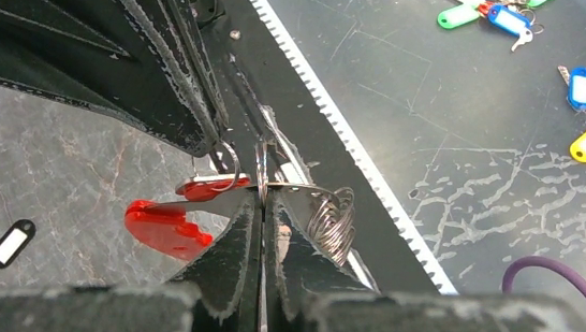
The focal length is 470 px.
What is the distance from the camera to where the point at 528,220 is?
1.398ft

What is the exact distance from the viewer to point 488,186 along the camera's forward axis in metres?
0.437

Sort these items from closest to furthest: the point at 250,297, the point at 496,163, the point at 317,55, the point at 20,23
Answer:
the point at 250,297 → the point at 20,23 → the point at 496,163 → the point at 317,55

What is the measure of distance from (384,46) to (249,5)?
15.6 centimetres

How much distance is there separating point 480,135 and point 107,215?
0.361 metres

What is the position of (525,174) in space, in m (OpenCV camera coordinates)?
(0.216, 0.008, 0.442)

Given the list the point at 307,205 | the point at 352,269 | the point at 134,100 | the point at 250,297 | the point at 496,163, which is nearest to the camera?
the point at 250,297

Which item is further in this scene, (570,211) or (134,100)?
(570,211)

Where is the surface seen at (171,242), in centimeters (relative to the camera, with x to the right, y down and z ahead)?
(-4.6, 2.8, 17.2)

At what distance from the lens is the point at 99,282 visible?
1.305 ft

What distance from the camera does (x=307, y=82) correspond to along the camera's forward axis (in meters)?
0.475

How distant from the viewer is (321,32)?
49.9 cm

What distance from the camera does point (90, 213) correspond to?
0.420 meters

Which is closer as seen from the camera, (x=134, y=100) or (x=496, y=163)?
(x=134, y=100)

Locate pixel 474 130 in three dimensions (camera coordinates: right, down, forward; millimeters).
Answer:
(177, -35, 458)

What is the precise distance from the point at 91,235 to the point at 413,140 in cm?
31.3

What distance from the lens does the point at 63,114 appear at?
456mm

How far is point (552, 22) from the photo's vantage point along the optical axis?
509 millimetres

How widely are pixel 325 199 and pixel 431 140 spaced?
319 mm

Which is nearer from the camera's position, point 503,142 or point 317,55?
point 503,142

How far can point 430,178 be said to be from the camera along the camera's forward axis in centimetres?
43.9

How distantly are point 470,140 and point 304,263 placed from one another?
0.403 m

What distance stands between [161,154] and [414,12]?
313mm
